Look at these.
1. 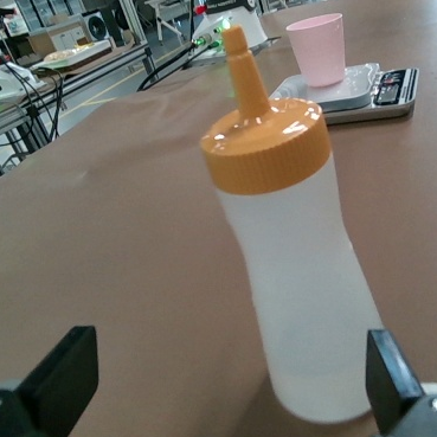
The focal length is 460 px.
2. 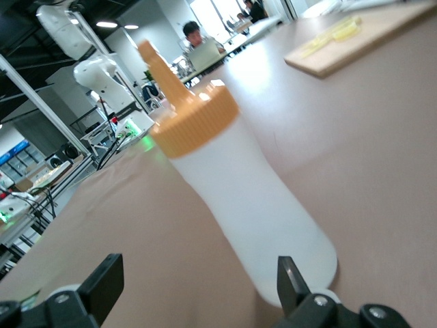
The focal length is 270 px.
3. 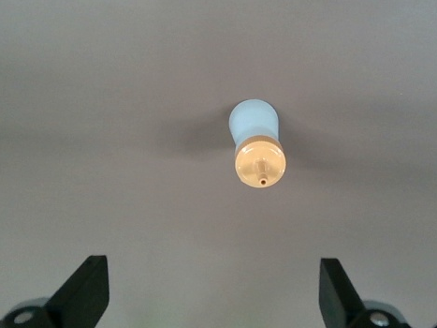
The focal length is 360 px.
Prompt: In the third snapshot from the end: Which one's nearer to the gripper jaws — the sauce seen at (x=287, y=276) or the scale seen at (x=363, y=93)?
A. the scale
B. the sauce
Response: B

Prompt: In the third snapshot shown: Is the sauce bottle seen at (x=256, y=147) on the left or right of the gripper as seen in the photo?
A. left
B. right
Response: B

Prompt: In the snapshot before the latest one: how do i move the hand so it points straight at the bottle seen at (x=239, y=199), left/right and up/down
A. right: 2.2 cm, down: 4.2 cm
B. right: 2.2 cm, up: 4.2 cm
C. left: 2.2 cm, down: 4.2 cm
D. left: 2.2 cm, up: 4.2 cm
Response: B

